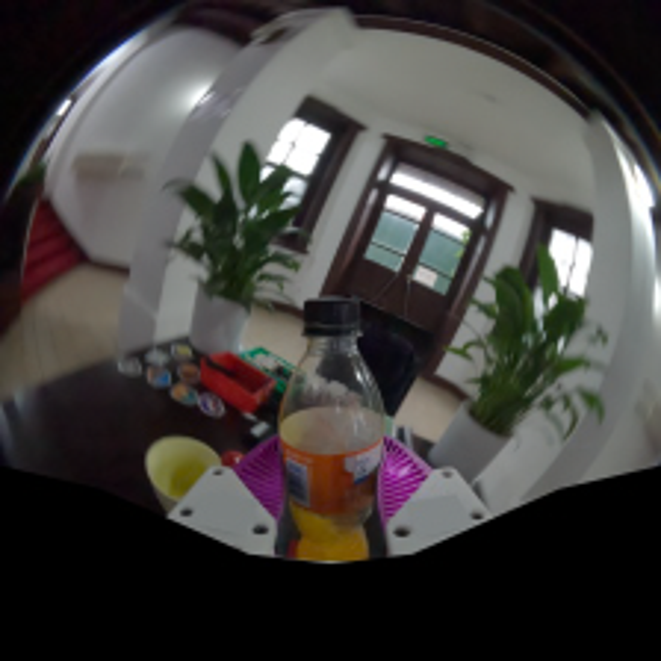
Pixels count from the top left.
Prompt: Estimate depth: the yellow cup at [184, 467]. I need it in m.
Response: 0.25 metres

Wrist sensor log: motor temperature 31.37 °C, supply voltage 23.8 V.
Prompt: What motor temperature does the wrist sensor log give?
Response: The motor temperature is 31.37 °C.

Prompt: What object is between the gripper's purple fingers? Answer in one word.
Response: Bottle

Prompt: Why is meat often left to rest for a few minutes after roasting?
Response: Resting helps the meat keep its juices when it is sliced.

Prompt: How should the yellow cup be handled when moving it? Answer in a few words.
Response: Keep it upright and grip gently

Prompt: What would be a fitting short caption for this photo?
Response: Robot gripper at work near a dark table

